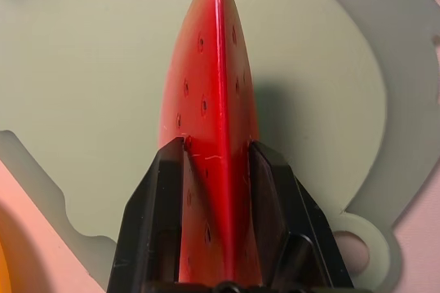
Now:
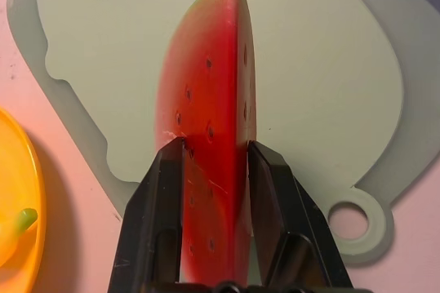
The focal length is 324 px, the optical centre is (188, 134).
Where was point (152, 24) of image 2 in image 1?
[86, 50]
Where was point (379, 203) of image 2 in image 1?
[377, 228]
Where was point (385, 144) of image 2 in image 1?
[373, 154]
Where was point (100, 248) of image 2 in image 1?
out of view
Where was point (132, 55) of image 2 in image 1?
[72, 90]
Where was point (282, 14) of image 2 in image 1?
hidden
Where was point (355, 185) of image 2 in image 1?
[346, 210]
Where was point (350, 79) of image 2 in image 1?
[318, 81]
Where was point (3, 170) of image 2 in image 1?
out of view
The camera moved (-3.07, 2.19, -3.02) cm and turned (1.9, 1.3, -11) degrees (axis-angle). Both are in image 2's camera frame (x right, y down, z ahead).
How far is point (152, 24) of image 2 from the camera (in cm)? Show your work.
In image 1: (86, 50)
Lens distortion: small
Without the rotation = (86, 50) rotated by (-1.9, -1.3, 11) degrees = (96, 42)
Disparity in x = 96 - 152 = -56 px
Pixels from centre = 96 - 188 = -92 px
Depth = (focal length · move right - pixels from centre · move ahead) / disparity = (324 · (-3.07) - (-92) · (-3.02)) / (-56) = (-994.68 - 277.84) / (-56) = -1272.52 / (-56) = 22.7 cm
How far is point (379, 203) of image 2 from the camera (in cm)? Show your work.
In image 1: (377, 228)
Lens distortion: small
Without the rotation = (377, 228) rotated by (-1.9, -1.3, 11) degrees = (347, 272)
Disparity in y = 272 - 203 = 69 px
Pixels from centre = 272 - 134 = 138 px
Depth = (focal length · move down - pixels from centre · move ahead) / disparity = (324 · 2.19 - 138 · (-3.02)) / 69 = (709.56 - (-416.76)) / 69 = 1126.32 / 69 = 16.3 cm
